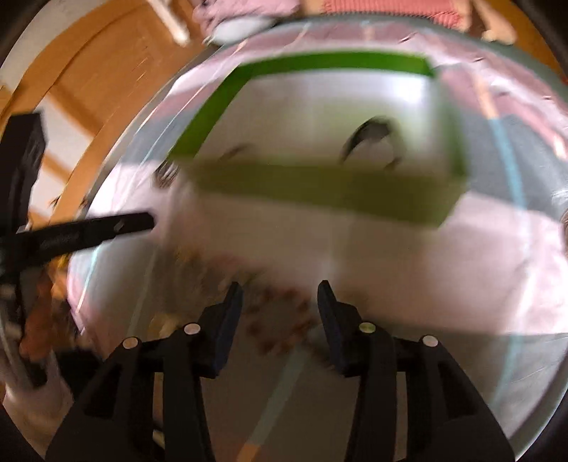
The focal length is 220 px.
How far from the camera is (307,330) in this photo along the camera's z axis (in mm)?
163

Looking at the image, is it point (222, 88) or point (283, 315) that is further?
point (222, 88)

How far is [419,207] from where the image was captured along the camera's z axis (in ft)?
0.460

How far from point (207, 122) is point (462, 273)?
0.320m

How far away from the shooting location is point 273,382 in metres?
0.153

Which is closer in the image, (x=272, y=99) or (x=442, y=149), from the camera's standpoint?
(x=442, y=149)

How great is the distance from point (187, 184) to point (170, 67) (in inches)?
23.46

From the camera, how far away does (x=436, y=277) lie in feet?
0.470

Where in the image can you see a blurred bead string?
(280, 320)

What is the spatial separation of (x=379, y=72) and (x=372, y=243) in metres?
0.222

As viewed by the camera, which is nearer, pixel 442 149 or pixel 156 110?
pixel 442 149

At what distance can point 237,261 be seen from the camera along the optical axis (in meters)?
0.209

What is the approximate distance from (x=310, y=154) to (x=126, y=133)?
57.5cm

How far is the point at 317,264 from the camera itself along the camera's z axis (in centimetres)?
18.3

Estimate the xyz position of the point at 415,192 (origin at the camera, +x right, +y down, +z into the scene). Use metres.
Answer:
(0.091, -0.027, 0.126)

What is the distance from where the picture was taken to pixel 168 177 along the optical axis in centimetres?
30.8

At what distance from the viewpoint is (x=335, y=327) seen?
8.1 centimetres

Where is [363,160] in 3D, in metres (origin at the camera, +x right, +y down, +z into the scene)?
(0.086, -0.075, 0.207)
